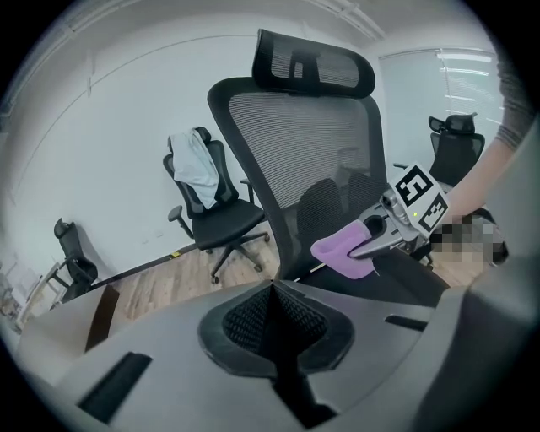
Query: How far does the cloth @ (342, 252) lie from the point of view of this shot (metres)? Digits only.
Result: 0.213
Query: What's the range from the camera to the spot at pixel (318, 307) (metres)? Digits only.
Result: 0.063
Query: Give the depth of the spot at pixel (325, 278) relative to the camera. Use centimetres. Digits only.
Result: 39.0
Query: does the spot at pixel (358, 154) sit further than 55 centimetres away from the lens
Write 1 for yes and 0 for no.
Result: 0
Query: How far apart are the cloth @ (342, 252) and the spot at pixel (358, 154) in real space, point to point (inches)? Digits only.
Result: 11.3
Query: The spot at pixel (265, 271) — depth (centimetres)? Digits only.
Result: 94.7
